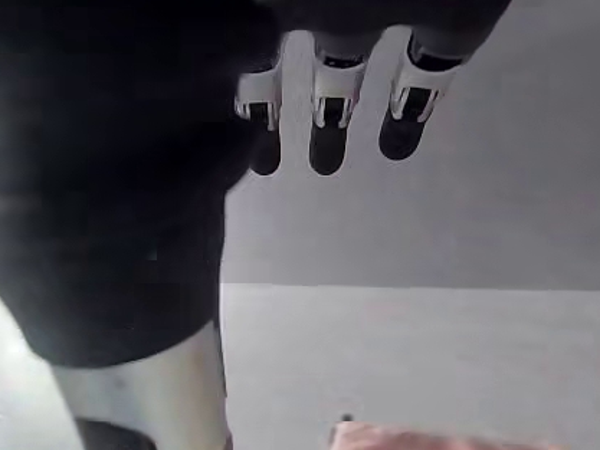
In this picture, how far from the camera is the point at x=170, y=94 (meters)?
0.063 meters
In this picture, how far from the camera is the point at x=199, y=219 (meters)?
0.077 meters
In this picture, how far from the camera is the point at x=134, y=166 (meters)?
0.067 meters
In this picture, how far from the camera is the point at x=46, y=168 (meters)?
0.062 meters
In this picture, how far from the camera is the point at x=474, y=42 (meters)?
0.111 meters
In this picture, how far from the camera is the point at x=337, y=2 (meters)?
0.084 meters
